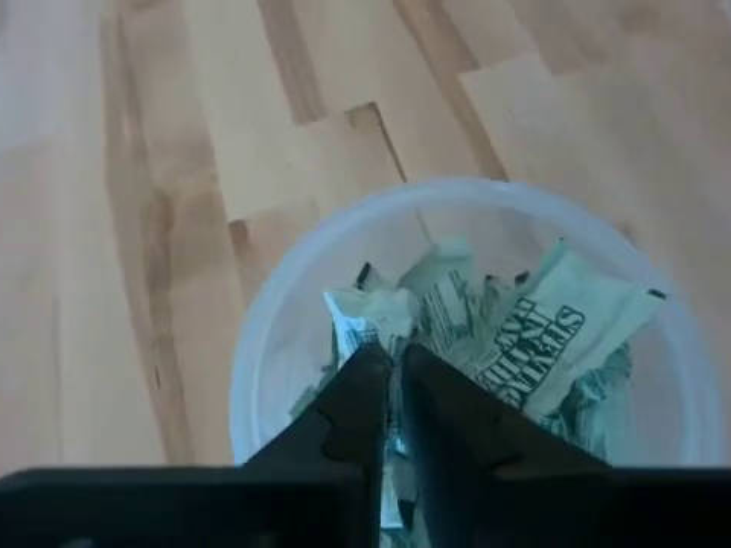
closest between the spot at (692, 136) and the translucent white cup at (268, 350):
The translucent white cup at (268, 350).
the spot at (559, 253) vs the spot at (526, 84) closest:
The spot at (559, 253).
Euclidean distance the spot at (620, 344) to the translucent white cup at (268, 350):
8.2 cm.
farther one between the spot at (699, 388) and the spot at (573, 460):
The spot at (699, 388).
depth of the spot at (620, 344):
11.4 cm.
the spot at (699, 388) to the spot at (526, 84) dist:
18.4 cm.
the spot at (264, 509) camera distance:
3.5 cm.
